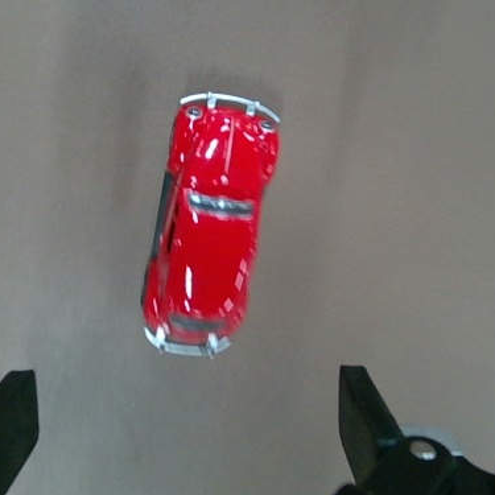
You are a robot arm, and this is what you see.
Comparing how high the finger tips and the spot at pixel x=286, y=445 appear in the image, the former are higher.
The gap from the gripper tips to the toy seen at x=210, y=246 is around 2 inches.
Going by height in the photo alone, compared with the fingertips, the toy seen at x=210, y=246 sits higher.
